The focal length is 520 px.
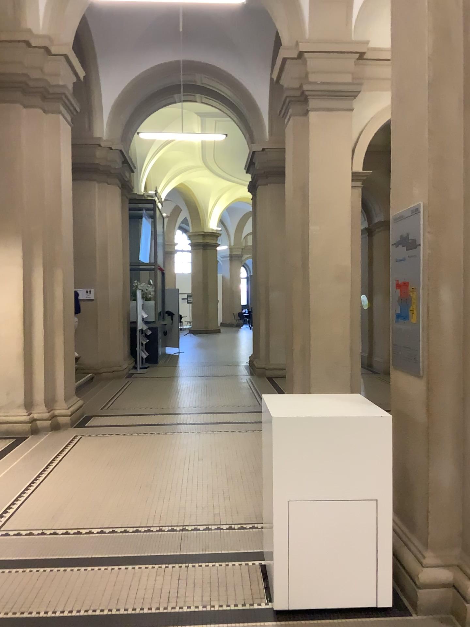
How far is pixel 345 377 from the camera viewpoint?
126 inches

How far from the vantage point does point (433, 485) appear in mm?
2670

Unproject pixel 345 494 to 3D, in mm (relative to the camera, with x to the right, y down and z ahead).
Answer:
(553, 936, 2594)

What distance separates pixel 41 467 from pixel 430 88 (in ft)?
14.0

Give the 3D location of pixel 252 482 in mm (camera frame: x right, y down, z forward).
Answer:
(152, 1470, 4359)

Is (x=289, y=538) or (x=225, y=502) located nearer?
(x=289, y=538)

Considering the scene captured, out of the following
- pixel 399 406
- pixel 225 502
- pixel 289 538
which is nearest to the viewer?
pixel 289 538

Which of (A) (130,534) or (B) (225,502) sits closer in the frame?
(A) (130,534)

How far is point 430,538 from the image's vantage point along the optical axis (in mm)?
2734

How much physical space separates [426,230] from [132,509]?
285cm

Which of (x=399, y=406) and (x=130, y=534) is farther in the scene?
(x=130, y=534)

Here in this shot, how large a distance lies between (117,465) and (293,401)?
8.53ft

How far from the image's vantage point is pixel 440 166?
8.57 feet

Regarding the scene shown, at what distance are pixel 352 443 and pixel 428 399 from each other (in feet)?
1.55

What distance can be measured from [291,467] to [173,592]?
0.98 metres

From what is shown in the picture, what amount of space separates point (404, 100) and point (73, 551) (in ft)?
11.0

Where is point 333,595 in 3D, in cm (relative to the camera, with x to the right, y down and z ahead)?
(50, 144, 261)

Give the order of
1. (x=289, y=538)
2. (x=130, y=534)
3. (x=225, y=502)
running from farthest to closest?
(x=225, y=502), (x=130, y=534), (x=289, y=538)

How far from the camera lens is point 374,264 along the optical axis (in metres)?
3.29

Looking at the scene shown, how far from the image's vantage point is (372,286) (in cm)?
333

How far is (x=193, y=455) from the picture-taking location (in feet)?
16.3

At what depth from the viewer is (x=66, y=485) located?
4.32m

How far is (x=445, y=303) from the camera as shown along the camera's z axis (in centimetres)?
256
